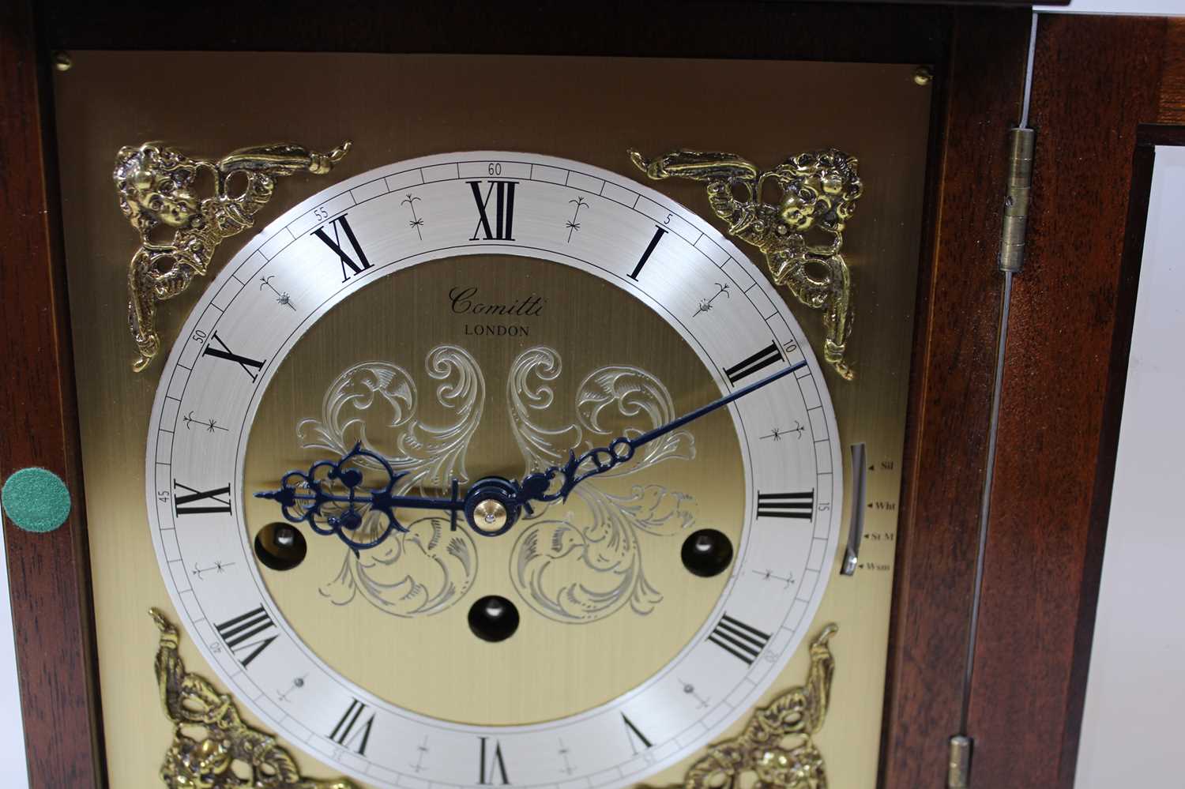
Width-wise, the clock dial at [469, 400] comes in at 14.7 cm.
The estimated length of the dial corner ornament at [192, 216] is 5.8 cm.
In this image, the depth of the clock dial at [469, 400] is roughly 28.2 cm.
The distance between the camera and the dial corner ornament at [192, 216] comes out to 27.4 cm.
